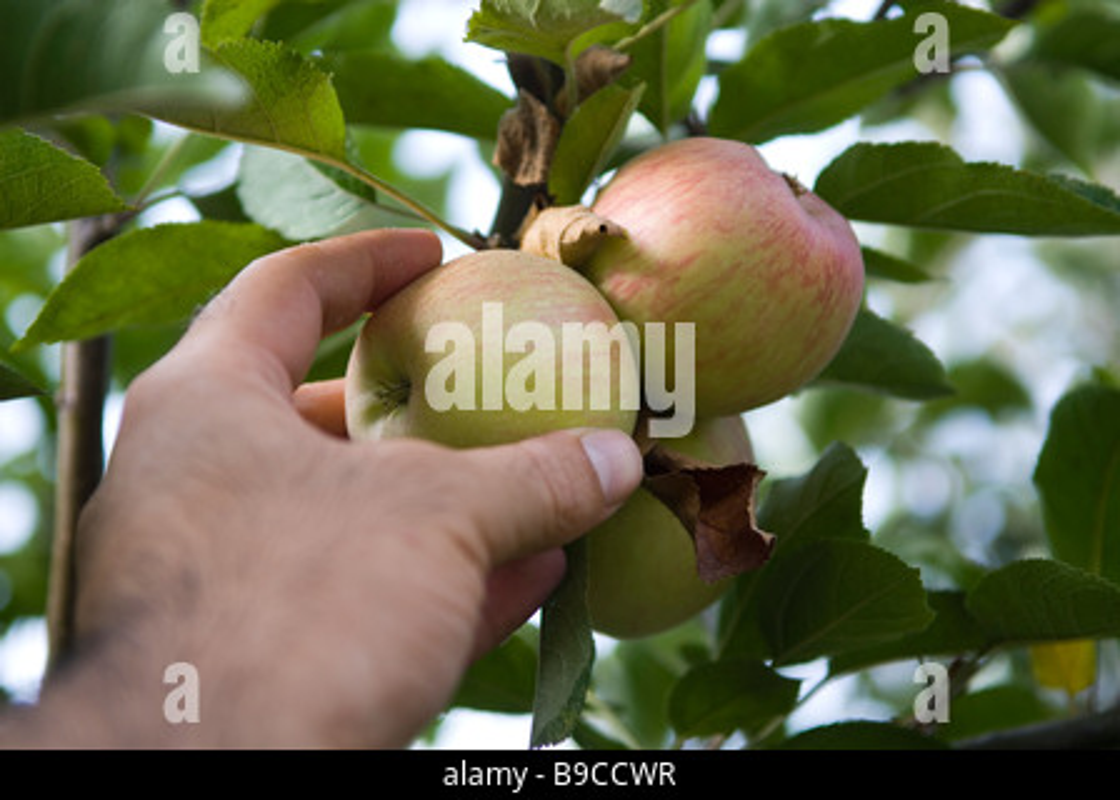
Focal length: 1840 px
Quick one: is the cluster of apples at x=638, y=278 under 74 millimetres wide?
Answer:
No
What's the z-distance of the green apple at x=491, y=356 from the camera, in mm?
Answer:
414 millimetres
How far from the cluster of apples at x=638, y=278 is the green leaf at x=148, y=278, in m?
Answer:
0.134 metres
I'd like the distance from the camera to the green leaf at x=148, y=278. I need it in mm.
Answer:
483 millimetres
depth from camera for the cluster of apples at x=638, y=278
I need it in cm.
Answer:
43.9 centimetres
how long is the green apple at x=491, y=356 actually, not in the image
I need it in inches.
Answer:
2.6 inches
